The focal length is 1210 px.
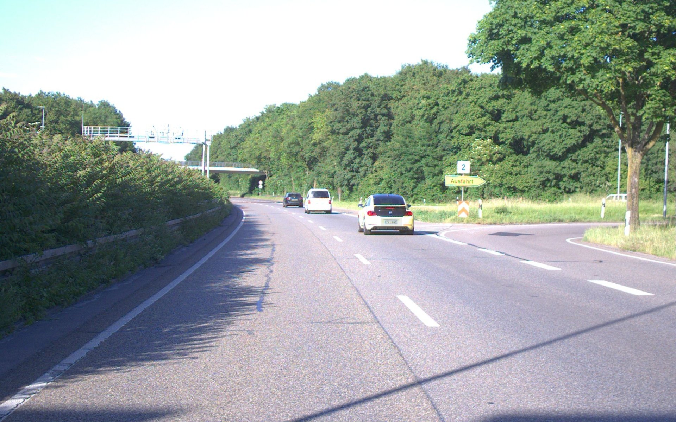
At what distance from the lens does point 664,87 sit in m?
41.9

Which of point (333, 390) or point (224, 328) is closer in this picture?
point (333, 390)

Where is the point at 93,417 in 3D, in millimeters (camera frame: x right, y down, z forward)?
(-1692, 1464, 8437)

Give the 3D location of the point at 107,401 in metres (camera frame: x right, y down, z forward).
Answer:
(-1.69, 1.43, 8.89)

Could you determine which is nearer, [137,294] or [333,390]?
[333,390]

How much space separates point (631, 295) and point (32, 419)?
12566 mm

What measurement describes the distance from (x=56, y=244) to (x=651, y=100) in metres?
34.7

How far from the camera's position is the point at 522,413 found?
857 cm

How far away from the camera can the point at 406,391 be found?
950cm

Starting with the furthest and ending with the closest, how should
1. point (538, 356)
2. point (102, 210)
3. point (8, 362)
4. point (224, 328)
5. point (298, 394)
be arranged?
point (102, 210) → point (224, 328) → point (538, 356) → point (8, 362) → point (298, 394)

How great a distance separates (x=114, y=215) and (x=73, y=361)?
10.00m

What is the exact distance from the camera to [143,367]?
1065 centimetres

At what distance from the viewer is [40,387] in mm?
9573

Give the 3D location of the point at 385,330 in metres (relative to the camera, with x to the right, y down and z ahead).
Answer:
(0.56, 1.40, 13.70)

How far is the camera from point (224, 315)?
49.8ft

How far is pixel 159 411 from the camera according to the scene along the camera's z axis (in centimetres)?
852

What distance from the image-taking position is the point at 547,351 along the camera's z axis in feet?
39.3

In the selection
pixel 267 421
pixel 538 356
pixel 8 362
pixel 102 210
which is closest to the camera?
pixel 267 421

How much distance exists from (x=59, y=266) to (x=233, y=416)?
8244mm

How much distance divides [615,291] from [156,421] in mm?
12706

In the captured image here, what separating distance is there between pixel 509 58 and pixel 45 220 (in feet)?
111

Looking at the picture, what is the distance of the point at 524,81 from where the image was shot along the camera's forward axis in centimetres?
4713

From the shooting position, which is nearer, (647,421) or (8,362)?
(647,421)
